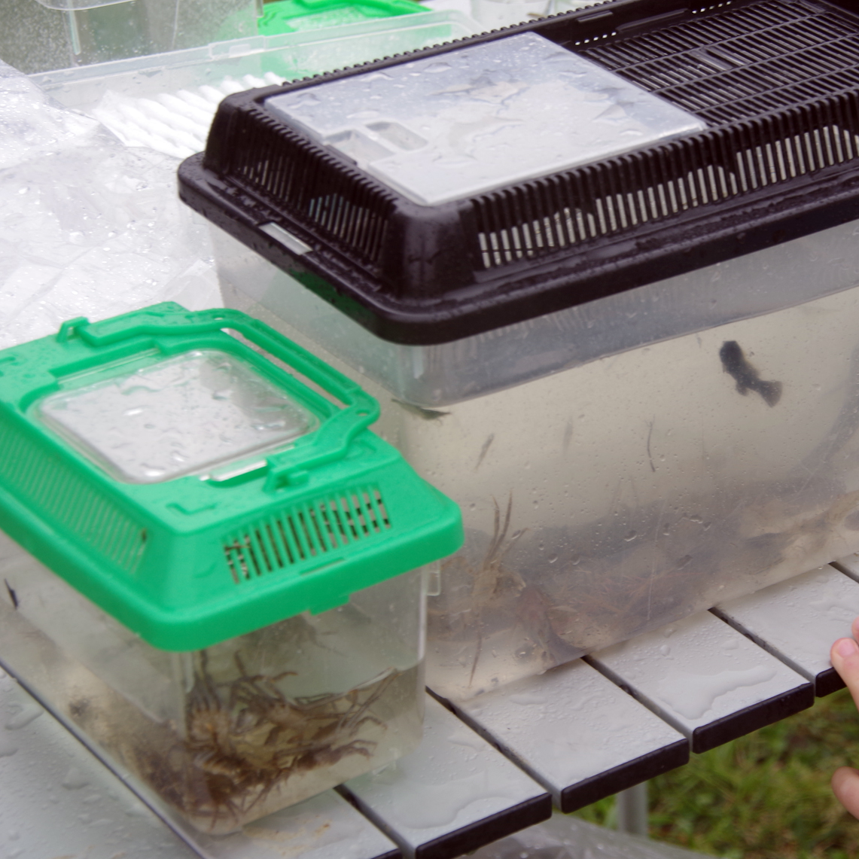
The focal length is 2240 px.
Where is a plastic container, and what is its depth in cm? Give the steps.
Position in the image: (223, 71)
Edges: (56, 99), (470, 22)
Apparent size = √((470 - 56)² + (99 - 22)²) = 421 px
True size ≈ 26.6 cm
Distance = focal length × true size / apparent size = 2240 × 26.6 / 421 = 141.5 cm
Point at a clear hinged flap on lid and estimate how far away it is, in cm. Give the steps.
Position in the image: (482, 118)
Edges: (278, 114), (697, 118)
Apparent size = √((697 - 278)² + (118 - 114)²) = 419 px
True size ≈ 19.5 cm
Distance = focal length × true size / apparent size = 2240 × 19.5 / 419 = 104.2 cm
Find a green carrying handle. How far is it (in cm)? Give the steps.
Position in the image: (267, 342)
Edges: (70, 320), (362, 431)
Apparent size = √((362 - 70)² + (431 - 320)²) = 312 px
True size ≈ 14.2 cm
Distance = focal length × true size / apparent size = 2240 × 14.2 / 312 = 101.9 cm
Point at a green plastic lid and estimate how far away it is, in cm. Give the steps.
Position in the image: (333, 9)
Edges: (257, 19), (427, 9)
Apparent size = √((427 - 257)² + (19 - 9)²) = 170 px
True size ≈ 11.6 cm
Distance = focal length × true size / apparent size = 2240 × 11.6 / 170 = 152.8 cm
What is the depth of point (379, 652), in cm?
99.6
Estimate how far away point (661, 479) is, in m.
1.073
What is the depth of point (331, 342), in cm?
103.7
